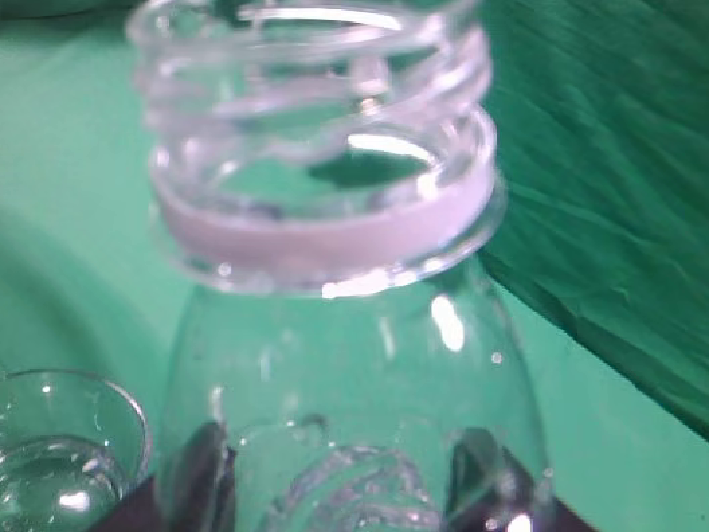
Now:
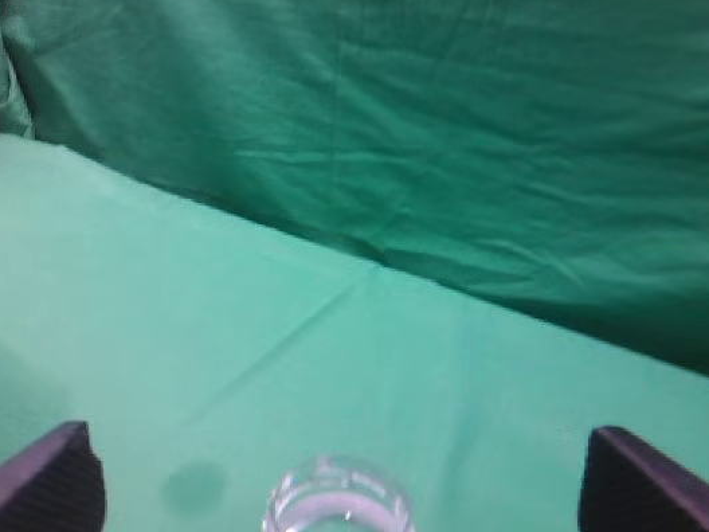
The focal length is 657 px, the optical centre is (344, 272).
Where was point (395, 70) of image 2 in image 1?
[678, 148]
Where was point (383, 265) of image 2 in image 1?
[573, 336]
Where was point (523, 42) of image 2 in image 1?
out of view
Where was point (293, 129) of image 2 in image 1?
[519, 159]
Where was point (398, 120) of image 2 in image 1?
[656, 199]
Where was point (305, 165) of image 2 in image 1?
[518, 200]
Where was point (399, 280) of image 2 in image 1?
[592, 368]
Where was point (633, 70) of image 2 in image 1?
out of view
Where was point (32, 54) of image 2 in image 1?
out of view
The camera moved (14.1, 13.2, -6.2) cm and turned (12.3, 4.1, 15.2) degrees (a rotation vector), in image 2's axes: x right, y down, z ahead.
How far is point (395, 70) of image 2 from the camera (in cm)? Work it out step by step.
Match in image 1: (678, 148)
Lens distortion: small
With the camera's turn undone = (678, 148) rotated by (-12.3, -4.1, -15.2) degrees = (589, 219)
Shift in x = 589 - 395 = 194 px
Pixels from centre = 589 - 344 = 245 px
Depth = (focal length * move right - pixels from centre * move ahead) / shift = (657 * 14.1 - 245 * (-6.2)) / 194 = (9263.7 - (-1519)) / 194 = 10782.7 / 194 = 55.6 cm
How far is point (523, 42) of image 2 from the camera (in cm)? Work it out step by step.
Match in image 1: out of view, so can't triangulate
Depth by eye ~ 49.8 cm
